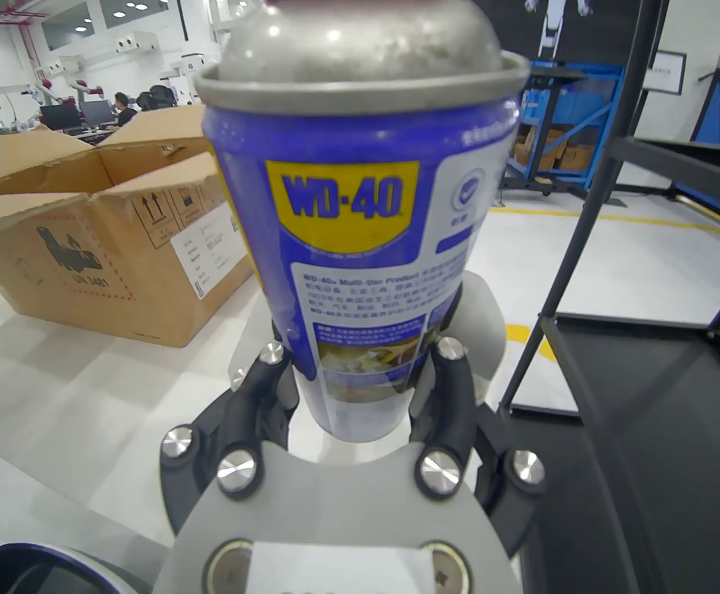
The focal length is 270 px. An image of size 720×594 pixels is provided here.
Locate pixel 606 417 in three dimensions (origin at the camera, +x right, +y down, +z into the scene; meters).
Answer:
(0.409, 0.210, 0.391)

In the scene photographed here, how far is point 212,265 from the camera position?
301mm

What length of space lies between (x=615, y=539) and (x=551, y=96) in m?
2.624

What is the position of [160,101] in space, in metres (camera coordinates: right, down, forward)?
(-2.095, -2.026, 2.798)

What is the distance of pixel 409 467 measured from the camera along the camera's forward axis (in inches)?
2.37

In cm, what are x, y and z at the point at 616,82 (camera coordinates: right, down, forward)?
(207.7, -157.8, 182.2)

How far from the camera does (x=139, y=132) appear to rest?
0.413 m

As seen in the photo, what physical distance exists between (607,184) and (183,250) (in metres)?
0.613

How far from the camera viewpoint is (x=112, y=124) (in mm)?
3864

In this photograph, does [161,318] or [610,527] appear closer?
[161,318]

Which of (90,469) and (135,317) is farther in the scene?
(135,317)

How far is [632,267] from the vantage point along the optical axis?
1368 millimetres

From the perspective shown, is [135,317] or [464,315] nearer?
[464,315]

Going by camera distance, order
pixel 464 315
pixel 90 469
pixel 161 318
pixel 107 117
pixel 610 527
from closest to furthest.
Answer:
1. pixel 464 315
2. pixel 90 469
3. pixel 161 318
4. pixel 610 527
5. pixel 107 117

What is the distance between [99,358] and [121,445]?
122 millimetres

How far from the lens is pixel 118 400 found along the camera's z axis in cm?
23.0

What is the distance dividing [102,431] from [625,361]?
0.785 meters

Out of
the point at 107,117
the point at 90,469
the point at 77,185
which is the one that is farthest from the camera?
the point at 107,117

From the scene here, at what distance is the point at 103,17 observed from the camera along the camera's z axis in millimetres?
3809

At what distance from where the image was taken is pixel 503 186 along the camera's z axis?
2257 millimetres

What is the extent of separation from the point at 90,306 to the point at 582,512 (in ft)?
3.376

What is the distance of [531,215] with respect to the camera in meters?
1.970
